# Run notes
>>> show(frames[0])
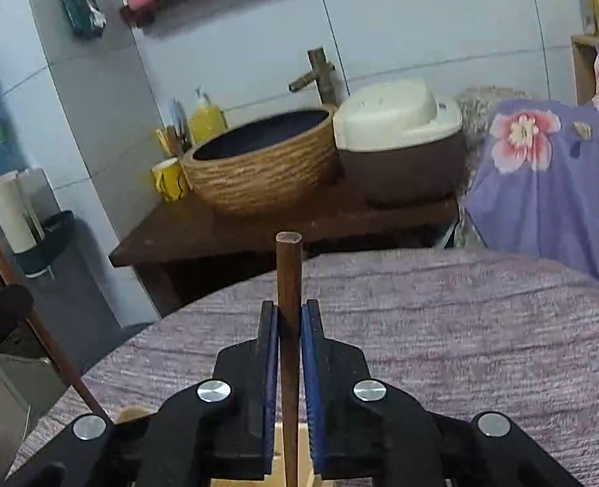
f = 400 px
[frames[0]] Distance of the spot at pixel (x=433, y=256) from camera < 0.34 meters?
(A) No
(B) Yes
A
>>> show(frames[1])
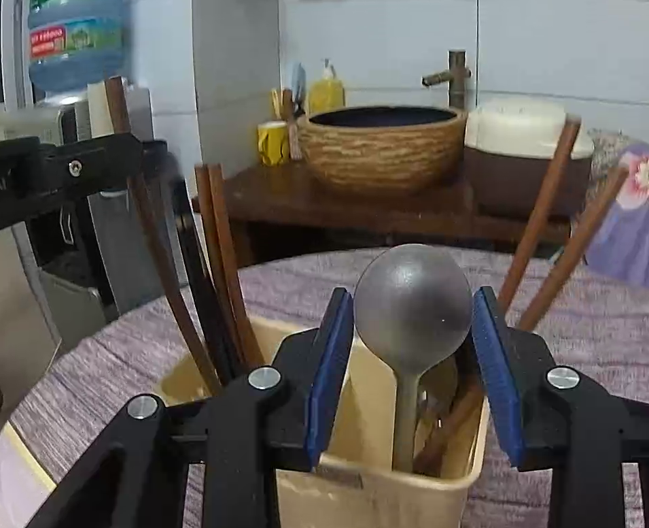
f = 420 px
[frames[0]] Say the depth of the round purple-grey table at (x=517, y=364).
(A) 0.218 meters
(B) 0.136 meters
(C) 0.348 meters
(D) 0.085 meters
C
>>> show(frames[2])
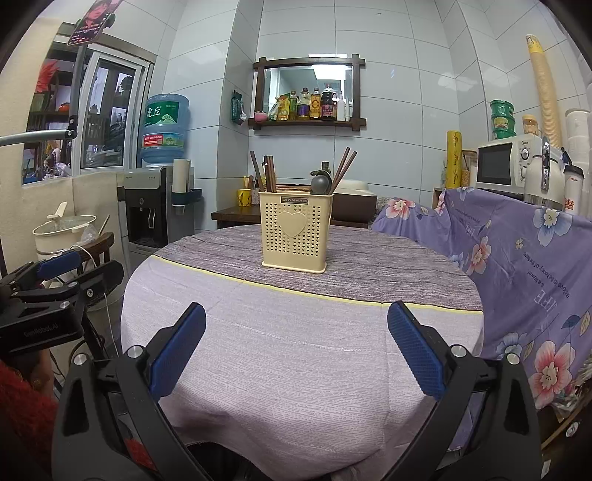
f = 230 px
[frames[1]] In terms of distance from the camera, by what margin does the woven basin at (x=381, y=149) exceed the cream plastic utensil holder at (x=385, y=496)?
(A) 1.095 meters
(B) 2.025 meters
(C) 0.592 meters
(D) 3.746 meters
C
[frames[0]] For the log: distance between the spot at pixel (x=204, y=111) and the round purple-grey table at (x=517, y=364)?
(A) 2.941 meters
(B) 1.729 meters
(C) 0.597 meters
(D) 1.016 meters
D
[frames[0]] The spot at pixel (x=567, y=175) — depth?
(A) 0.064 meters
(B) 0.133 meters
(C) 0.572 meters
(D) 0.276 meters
C
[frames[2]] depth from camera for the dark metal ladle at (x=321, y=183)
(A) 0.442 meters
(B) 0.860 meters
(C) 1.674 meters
A
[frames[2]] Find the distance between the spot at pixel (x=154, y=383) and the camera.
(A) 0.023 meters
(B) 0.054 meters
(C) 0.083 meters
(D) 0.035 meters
B
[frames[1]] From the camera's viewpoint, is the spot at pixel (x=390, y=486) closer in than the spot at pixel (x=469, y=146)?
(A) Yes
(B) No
A
